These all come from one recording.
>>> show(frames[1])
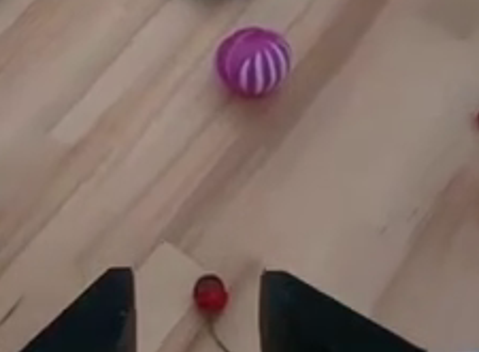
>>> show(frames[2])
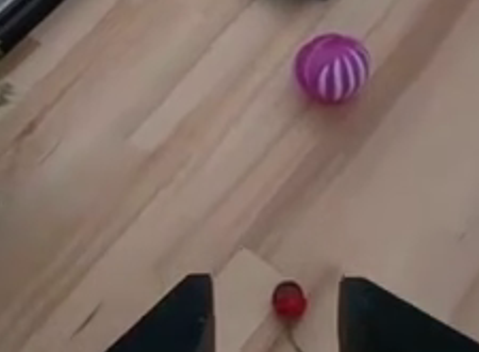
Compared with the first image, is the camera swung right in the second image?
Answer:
no
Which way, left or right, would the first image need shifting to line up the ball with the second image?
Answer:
right
